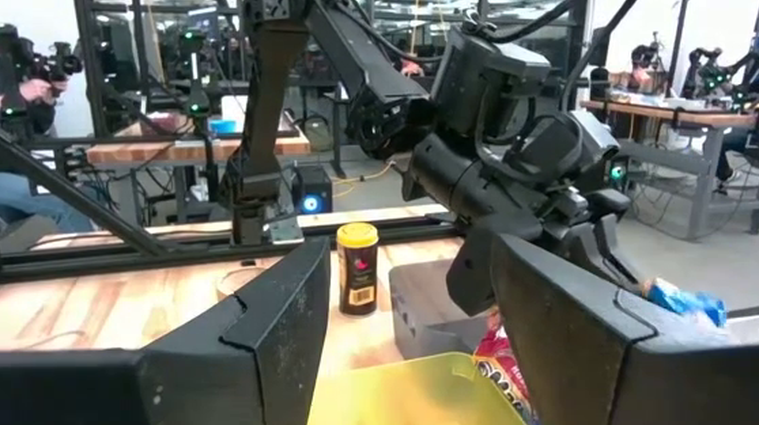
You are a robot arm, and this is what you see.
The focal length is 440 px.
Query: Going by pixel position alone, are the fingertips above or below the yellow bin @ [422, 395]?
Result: In the photo, the fingertips are above the yellow bin @ [422, 395].
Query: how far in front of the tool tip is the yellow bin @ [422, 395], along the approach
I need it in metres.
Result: The yellow bin @ [422, 395]: 0.192 metres.
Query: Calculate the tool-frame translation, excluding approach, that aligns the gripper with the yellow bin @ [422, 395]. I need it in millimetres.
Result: Shift 26 millimetres to the right and 243 millimetres down.
